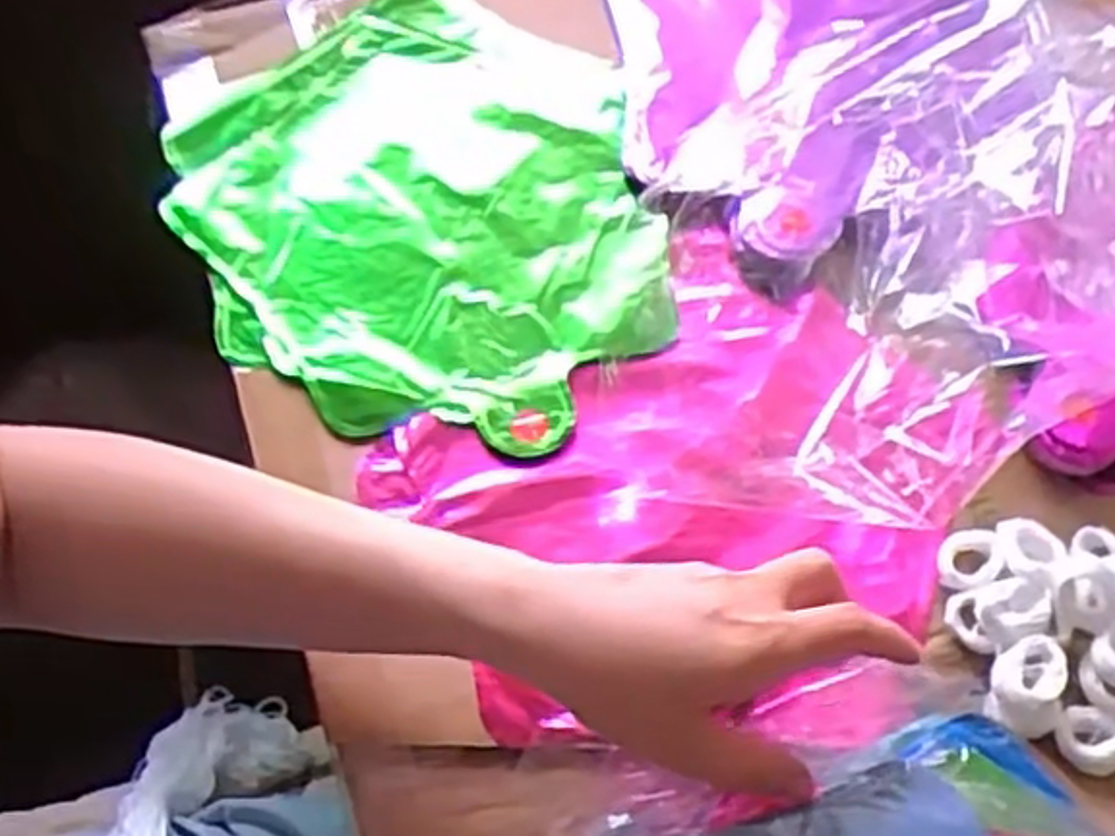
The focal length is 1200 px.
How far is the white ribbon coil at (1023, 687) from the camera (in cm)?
46.0
